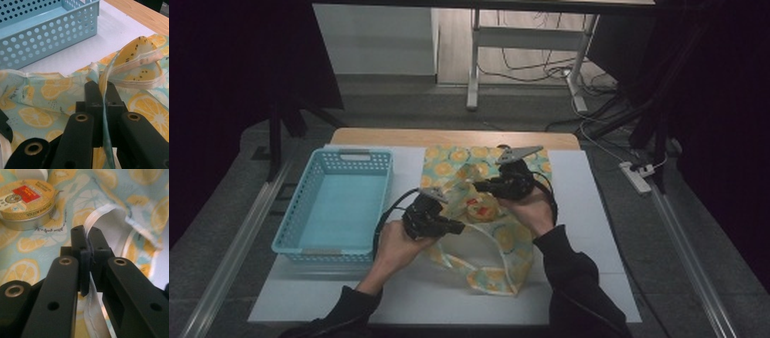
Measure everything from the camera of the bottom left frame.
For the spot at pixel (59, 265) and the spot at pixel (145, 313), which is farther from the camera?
the spot at pixel (59, 265)

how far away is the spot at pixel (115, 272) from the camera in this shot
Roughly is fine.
0.07 m

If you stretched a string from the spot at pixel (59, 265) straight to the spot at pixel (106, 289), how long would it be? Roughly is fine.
0.03 m

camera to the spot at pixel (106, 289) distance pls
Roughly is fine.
0.08 m

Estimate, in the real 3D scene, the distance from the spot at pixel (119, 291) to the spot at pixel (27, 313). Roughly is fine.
0.04 m

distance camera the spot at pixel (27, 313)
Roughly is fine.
0.05 m

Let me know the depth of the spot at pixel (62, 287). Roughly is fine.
0.06 m

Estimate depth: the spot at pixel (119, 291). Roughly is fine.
0.06 m

